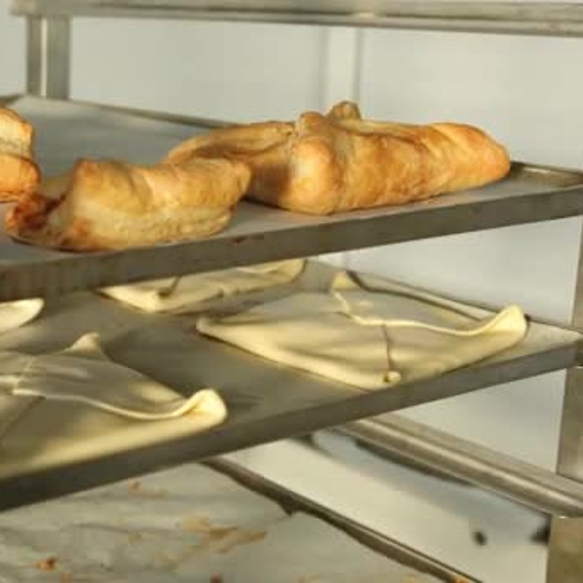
Query: how far away is the spot at pixel (x=546, y=493) from the camera in this shot
Result: Roughly 86.2 centimetres
Query: Is it the spot at pixel (x=389, y=106) or the folded dough triangle near (x=370, y=331) that's farther from the camera?
Result: The spot at pixel (x=389, y=106)
Query: Tell me the distance from the viewpoint to the spot at pixel (x=551, y=118).
Result: Roughly 103.9 centimetres
Query: What's the range from the camera to the spot at pixel (x=79, y=210)?
Result: Roughly 66.9 centimetres
